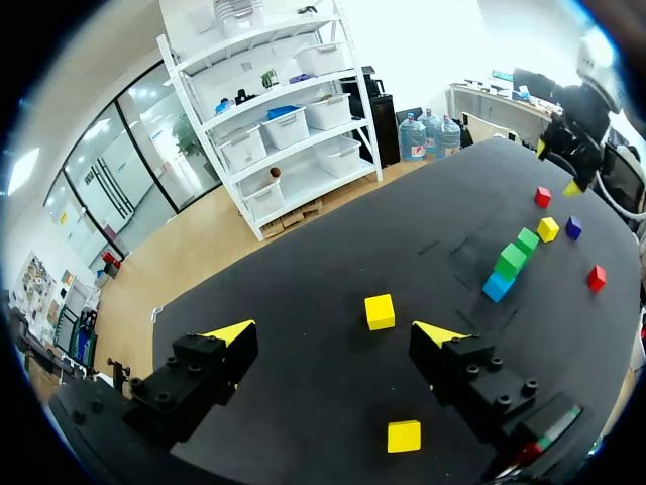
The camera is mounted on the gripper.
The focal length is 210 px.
(1) What's farther from the viewpoint: the small yellow cube located at x=381, y=312 or pixel x=433, y=135?
Solution: pixel x=433, y=135
(2) Distance of pixel x=346, y=393 from the lens in mm? Leave out the unit.
Solution: 191
(3) What's the distance from my viewpoint to pixel x=323, y=353 in mm? Leave out the unit.
Solution: 230
(4) What's the depth to pixel x=273, y=194 in mm? Leave out the unit.
Solution: 1399
(5) camera to pixel x=235, y=346 longer than camera to pixel x=189, y=170? True or false?
Solution: false
(6) Pixel x=213, y=208 — depth in mm? Leave out the unit.
Solution: 2165
(7) What's the as-the-crow-flies distance from pixel x=346, y=393 to the small yellow cube located at x=381, y=312 in mm? Leave out the unit.
Solution: 99
